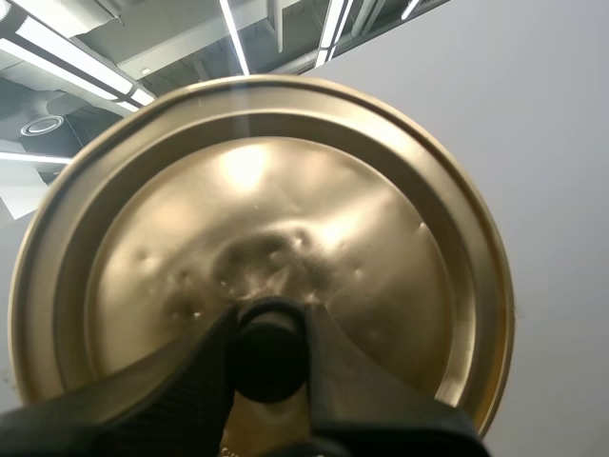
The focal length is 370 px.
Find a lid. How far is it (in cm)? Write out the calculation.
Pixel: (257, 186)
Opposite edges: (30, 230), (505, 261)
Apparent size = sqrt((505 - 30)**2 + (261 - 230)**2) = 476 px
Physical size ~ 16.5 cm
Distance = focal length * physical size / apparent size = 370 * 16.5 / 476 = 12.8 cm
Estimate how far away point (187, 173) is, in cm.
13.4
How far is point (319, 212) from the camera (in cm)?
13.6
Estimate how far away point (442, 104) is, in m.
0.377
